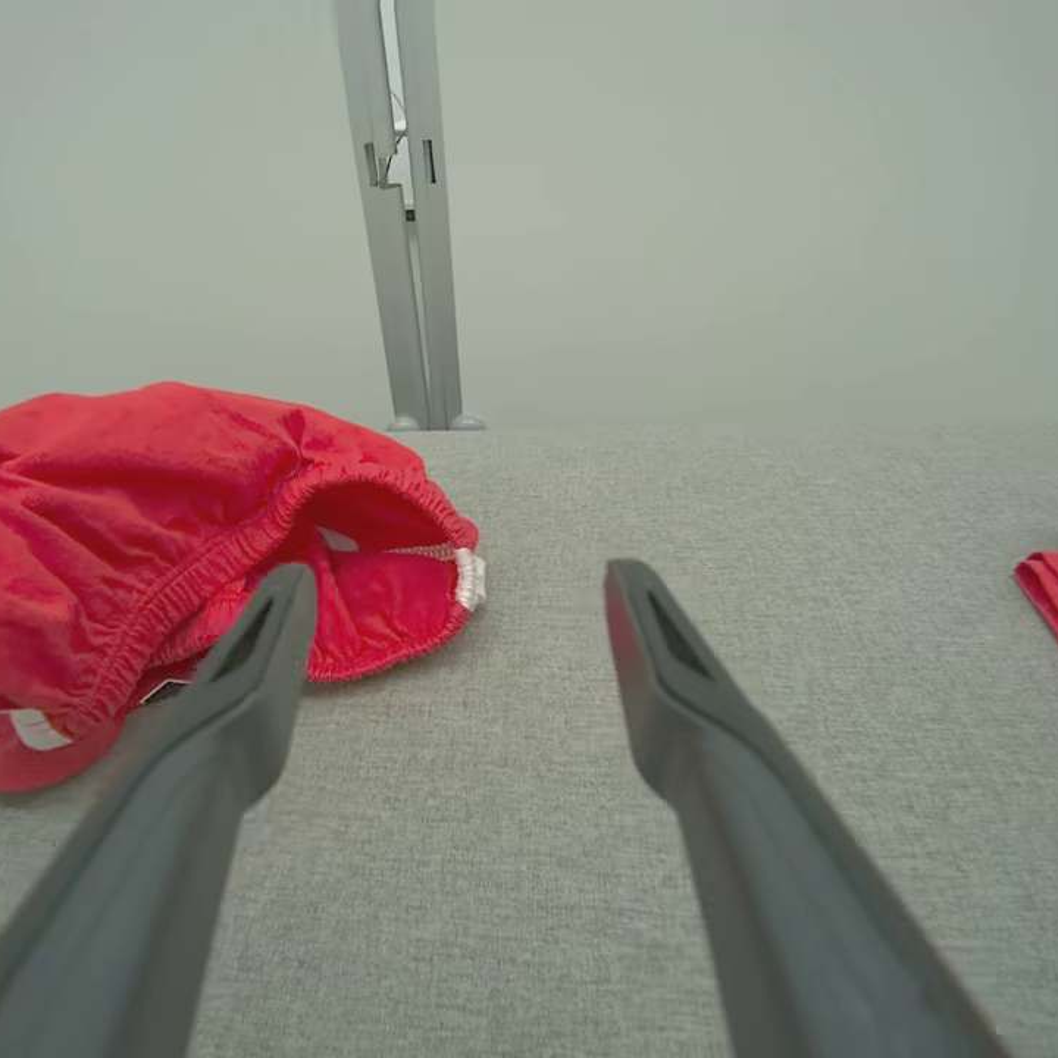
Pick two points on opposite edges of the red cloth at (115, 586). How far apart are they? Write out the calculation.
Physical size ≈ 10.3 cm
Endpoints: (97, 397), (127, 710)
Apparent size = √((127 − 97)² + (710 − 397)²) = 314 px
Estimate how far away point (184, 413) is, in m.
0.254
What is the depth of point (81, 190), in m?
0.699
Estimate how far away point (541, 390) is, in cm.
73.9
